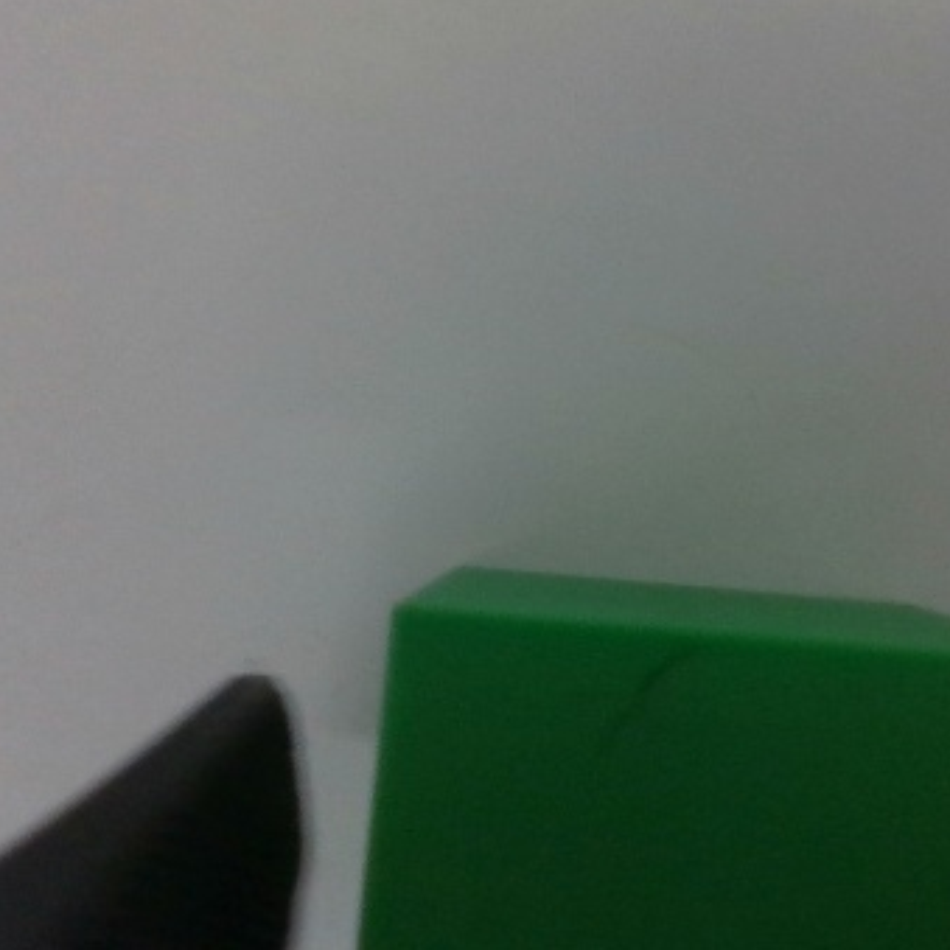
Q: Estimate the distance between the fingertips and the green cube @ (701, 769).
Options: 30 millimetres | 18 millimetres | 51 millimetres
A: 30 millimetres
